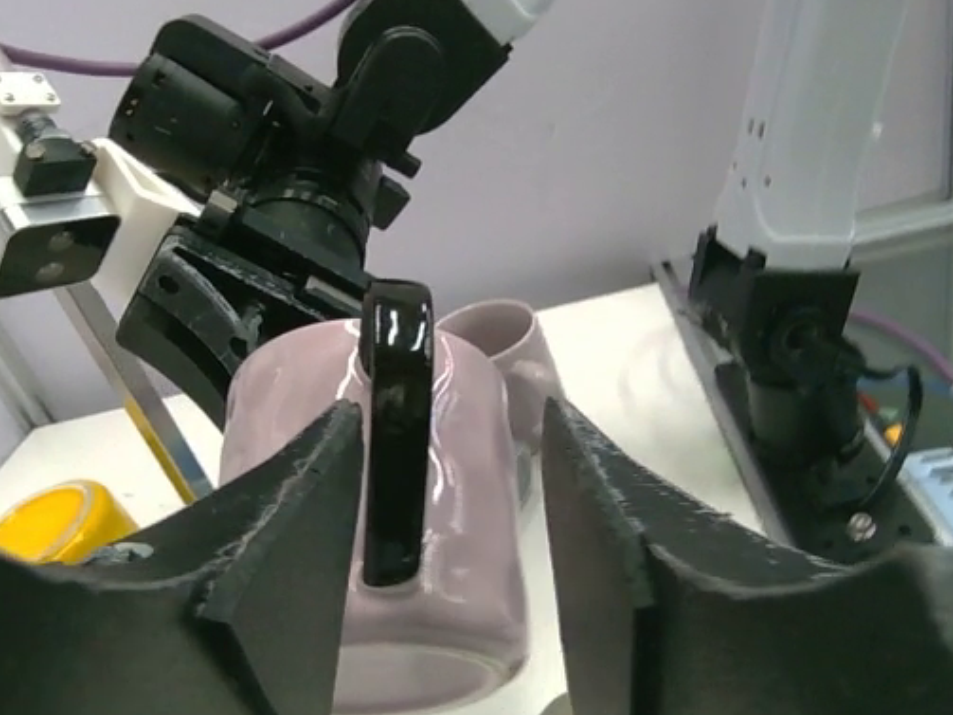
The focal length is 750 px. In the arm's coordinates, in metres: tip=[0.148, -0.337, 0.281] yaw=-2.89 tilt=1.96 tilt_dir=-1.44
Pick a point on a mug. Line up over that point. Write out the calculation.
Mug: pixel (436, 636)
Where the gripper would land: (532, 618)
Gap right in the picture ≈ -0.020 m
Gap up in the picture ≈ -0.009 m
Picture right, in the arm's axes = (cos(yaw), sin(yaw)) = (cos(-2.89), sin(-2.89)) = (-0.969, -0.249)
Picture up, in the arm's axes = (-sin(yaw), cos(yaw)) = (0.249, -0.969)
Move = gap right × picture right + gap up × picture up = -0.020 × (-0.969, -0.249) + (-0.009) × (0.249, -0.969) = (0.017, 0.014) m
New position = tip + move = (0.148, -0.337) + (0.017, 0.014) = (0.165, -0.323) m
Distance to move = √(0.017² + 0.014²) = 0.022 m
Lined up before the move (within 0.02 m)? 0.022 ≥ 0.02, so no
